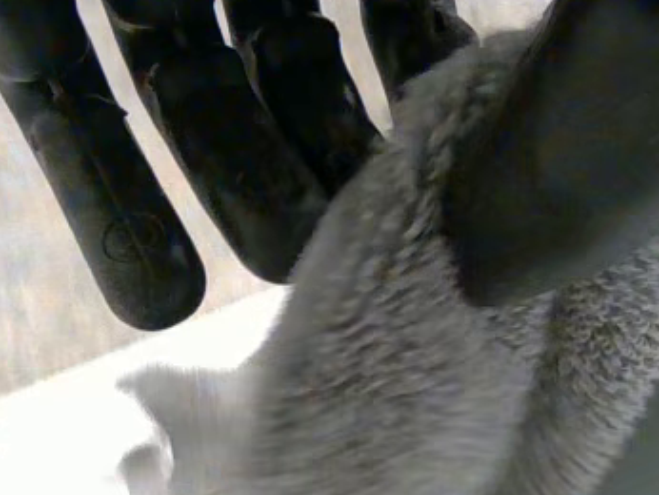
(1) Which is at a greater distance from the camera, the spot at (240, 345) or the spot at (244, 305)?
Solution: The spot at (244, 305).
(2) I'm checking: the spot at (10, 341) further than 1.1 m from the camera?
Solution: no
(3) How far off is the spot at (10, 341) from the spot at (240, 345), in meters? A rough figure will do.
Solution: Roughly 0.19 m.
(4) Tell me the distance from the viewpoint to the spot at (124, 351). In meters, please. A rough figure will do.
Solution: The camera is 0.60 m from the spot at (124, 351).
